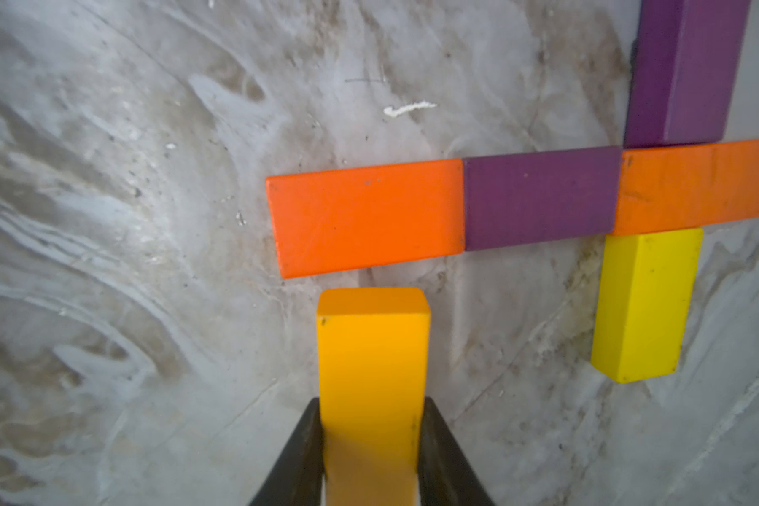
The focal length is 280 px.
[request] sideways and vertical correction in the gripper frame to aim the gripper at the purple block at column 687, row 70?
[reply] right by 10.4 centimetres and up by 9.6 centimetres
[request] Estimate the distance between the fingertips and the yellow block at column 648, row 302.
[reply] 11.6 centimetres
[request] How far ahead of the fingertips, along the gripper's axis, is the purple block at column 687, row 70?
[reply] 4.8 centimetres
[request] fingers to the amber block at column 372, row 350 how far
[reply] 3.4 centimetres
